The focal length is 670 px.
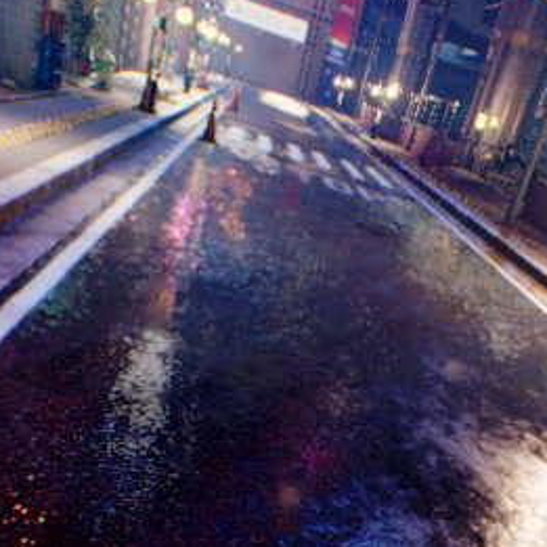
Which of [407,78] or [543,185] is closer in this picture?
[543,185]

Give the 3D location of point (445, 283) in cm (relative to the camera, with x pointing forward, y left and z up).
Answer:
(823, -214, -15)

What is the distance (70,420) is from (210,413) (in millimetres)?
701

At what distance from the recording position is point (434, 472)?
3.48 m

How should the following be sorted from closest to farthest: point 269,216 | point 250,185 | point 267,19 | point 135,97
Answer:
point 269,216
point 250,185
point 135,97
point 267,19

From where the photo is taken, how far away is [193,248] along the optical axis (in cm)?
672

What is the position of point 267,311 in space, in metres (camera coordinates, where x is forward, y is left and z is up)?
(5.47, 0.02, -0.33)

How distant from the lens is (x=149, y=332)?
14.7 ft

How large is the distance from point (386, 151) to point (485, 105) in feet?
13.7

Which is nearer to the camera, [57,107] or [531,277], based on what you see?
[531,277]

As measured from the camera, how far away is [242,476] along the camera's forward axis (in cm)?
304

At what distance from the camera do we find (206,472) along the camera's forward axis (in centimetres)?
302

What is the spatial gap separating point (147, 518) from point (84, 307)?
7.34ft

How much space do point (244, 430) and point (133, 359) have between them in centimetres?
89

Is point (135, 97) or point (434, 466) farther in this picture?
point (135, 97)

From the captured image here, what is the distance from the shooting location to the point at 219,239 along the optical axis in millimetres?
7298

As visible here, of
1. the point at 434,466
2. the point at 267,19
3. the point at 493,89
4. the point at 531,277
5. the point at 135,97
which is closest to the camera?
the point at 434,466

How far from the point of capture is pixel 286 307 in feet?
18.7

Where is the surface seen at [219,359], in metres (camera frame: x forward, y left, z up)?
(4.31, 0.32, -0.56)

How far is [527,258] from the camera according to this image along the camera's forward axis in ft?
35.2

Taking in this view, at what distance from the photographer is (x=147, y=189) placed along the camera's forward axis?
873 cm

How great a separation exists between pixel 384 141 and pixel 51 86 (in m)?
23.0

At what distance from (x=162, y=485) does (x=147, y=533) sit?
0.34 m
